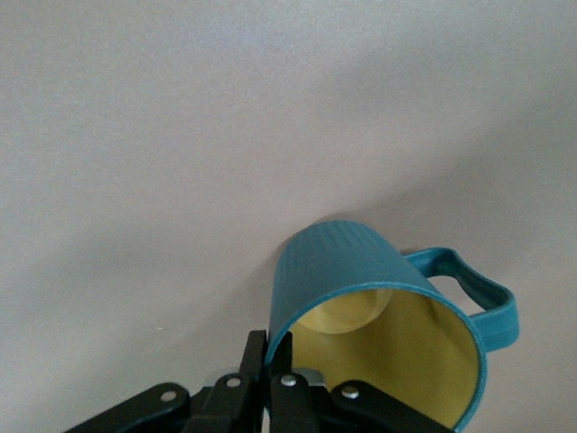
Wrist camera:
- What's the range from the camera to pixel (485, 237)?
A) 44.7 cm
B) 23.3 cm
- B
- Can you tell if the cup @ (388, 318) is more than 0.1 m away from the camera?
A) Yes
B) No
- A
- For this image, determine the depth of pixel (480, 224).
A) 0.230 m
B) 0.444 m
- A
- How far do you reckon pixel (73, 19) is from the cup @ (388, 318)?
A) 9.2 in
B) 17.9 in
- A
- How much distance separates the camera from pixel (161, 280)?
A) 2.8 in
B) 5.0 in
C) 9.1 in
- C
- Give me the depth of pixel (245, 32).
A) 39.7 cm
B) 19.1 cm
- B
